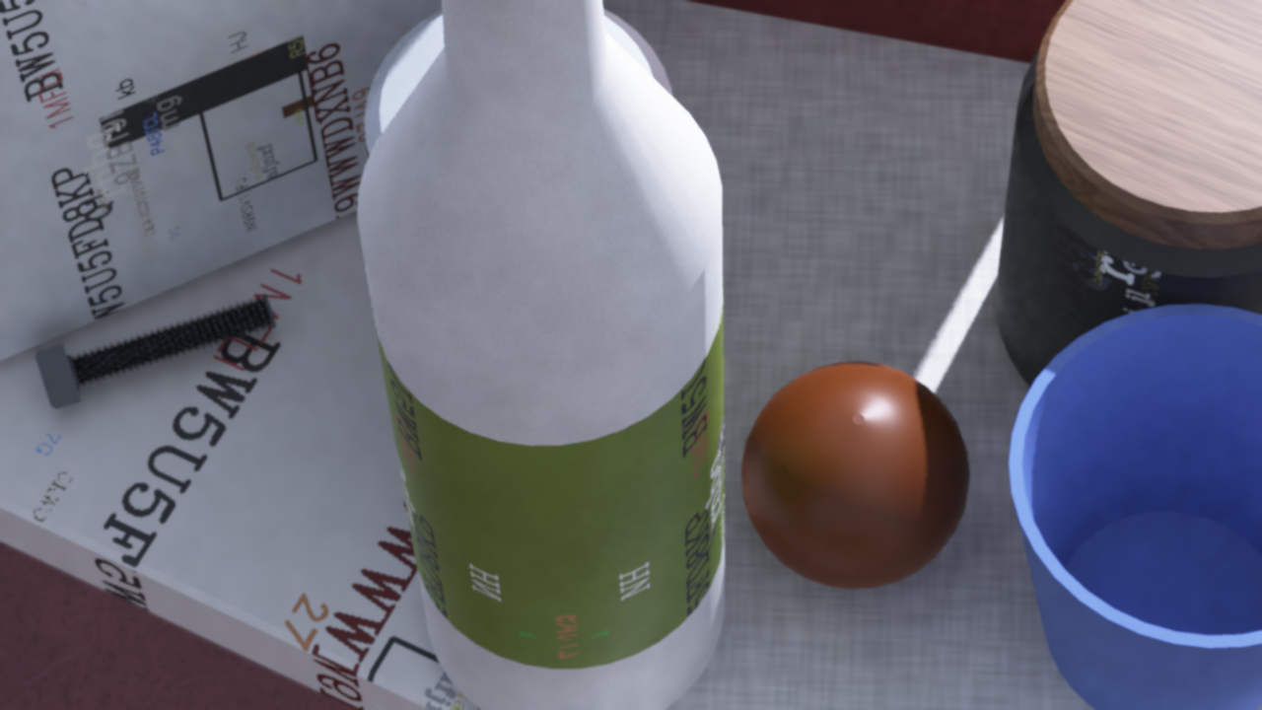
Question: What distance is the bolt @ (146, 349) from the camera at, in metres?
Answer: 0.930 m

Question: For the point at (147, 31) and the point at (451, 201), whose distance to the camera is larger?
Answer: The point at (147, 31)

Question: Quick one: the point at (554, 369) or the ball @ (855, 475), which is farther out from the camera?
Answer: The ball @ (855, 475)

Question: From the camera's point of view, which is nearer: the point at (1156, 72) or the point at (510, 41)?
Answer: The point at (510, 41)

Question: Tell me how far it is between the ball @ (855, 475) and the point at (554, 369). In metres, please.
Answer: 0.151 m

Question: Report the depth value at the point at (825, 108). In metres, please.
Answer: 0.972 m

